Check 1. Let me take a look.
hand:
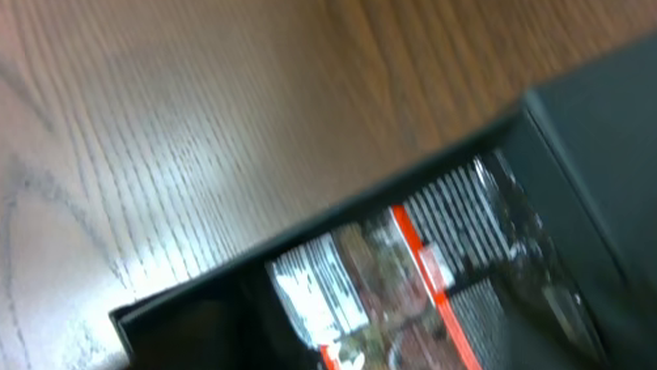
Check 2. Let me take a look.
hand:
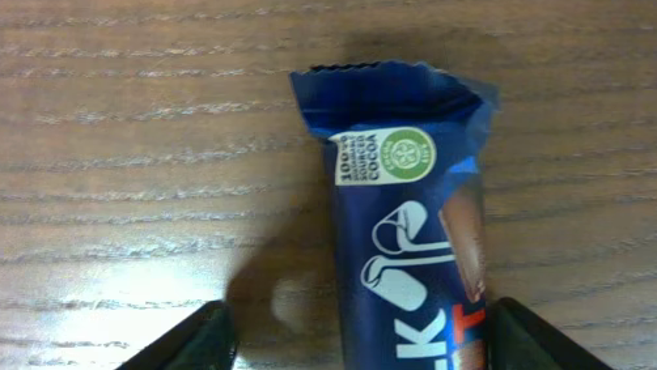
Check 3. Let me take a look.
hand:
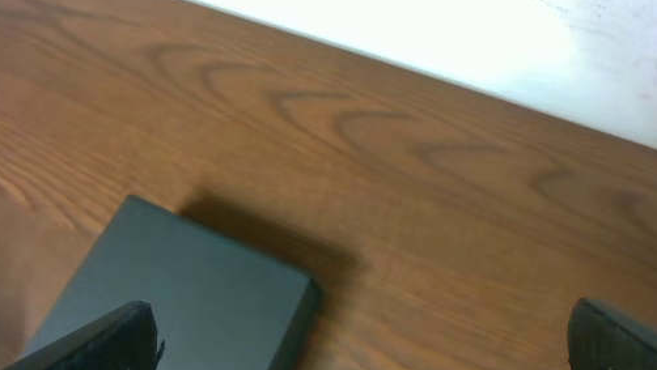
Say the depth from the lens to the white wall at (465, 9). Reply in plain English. The camera is 433 millimeters from the white wall at (465, 9).
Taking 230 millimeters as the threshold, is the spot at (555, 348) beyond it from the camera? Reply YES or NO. YES
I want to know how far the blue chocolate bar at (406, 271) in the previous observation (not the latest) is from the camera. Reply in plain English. The blue chocolate bar at (406, 271) in the previous observation (not the latest) sits about 76 millimeters away.
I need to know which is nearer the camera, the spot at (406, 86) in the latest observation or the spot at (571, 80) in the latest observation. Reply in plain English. The spot at (571, 80) in the latest observation is nearer the lens.
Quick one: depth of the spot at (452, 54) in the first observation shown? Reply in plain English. Depth: 236 millimeters.
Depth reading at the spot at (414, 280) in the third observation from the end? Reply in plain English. The camera is 218 millimeters from the spot at (414, 280) in the third observation from the end.
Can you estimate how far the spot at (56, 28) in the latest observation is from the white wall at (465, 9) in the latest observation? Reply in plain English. They're about 587 millimeters apart.
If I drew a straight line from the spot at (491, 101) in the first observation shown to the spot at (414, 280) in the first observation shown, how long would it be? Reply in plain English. Roughly 108 millimeters.
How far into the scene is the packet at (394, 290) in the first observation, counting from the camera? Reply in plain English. Around 219 millimeters.
